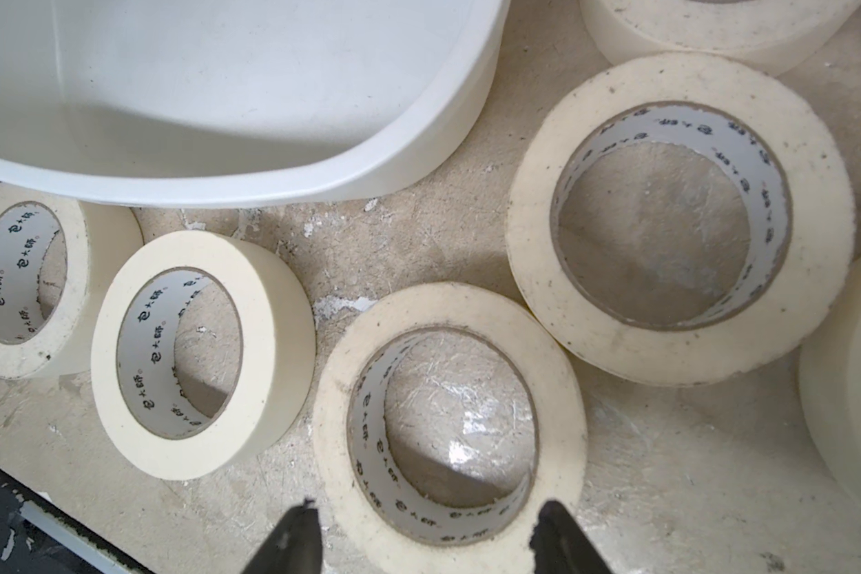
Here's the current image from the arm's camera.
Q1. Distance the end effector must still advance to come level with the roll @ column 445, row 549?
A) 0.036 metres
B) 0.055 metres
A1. B

